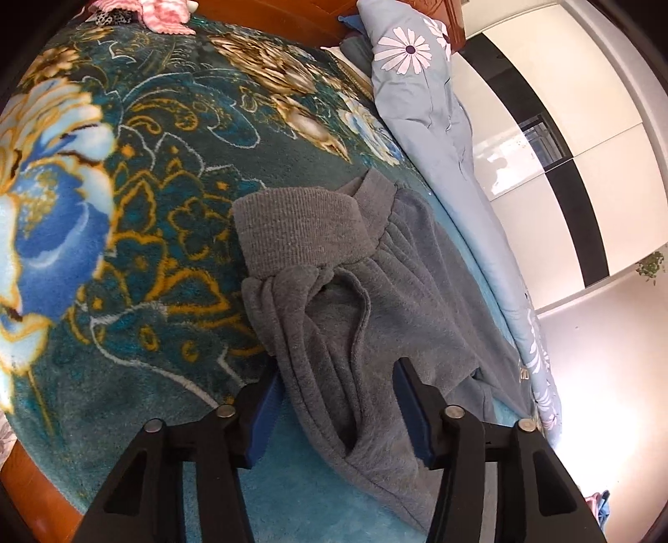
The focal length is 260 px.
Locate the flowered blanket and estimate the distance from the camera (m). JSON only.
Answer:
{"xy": [138, 200], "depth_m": 0.098}

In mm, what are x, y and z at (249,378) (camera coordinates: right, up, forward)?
(-43, -40, 114)

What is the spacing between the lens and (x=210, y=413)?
7.1 centimetres

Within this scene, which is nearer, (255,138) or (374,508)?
(374,508)

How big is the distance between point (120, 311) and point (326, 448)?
112 millimetres

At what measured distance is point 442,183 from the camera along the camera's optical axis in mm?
515

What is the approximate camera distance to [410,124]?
18.52 inches

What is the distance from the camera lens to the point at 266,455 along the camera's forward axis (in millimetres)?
103

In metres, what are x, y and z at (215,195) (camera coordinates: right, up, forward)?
(-0.075, 0.061, 0.137)

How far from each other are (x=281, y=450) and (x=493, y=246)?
67.7 centimetres

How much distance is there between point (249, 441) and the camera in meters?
0.065

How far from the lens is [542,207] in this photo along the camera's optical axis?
4.368 ft

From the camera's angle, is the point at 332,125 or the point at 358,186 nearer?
the point at 358,186

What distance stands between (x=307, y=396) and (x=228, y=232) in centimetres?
9.9

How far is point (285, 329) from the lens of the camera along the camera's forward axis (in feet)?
0.367

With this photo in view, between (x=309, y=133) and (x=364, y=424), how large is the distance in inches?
11.71

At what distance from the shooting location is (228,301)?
0.120 metres

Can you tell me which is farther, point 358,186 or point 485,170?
point 485,170
